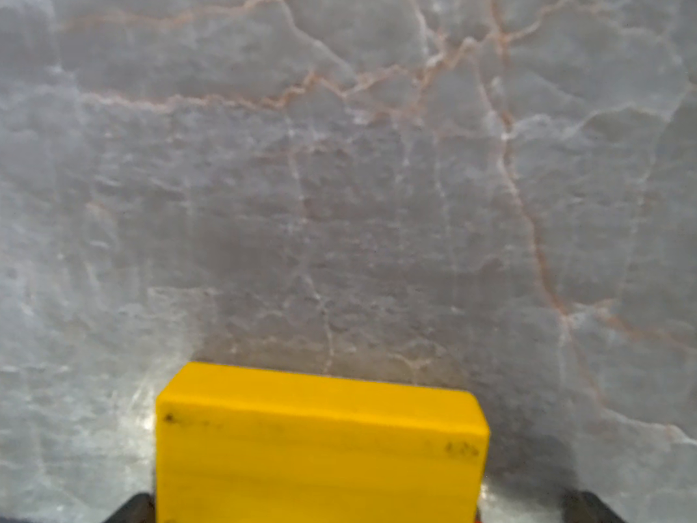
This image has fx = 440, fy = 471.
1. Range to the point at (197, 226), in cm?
About 8.4 cm from the camera.
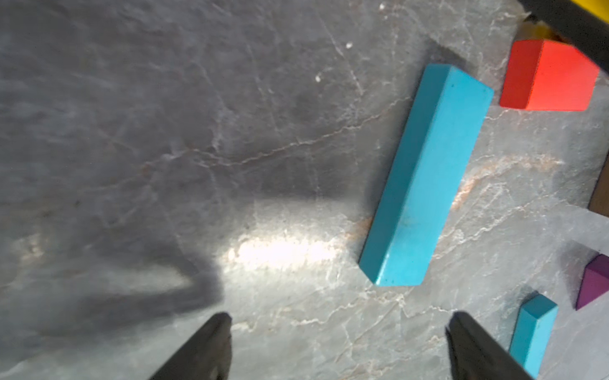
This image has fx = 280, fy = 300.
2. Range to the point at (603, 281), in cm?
About 24.5 cm from the camera.
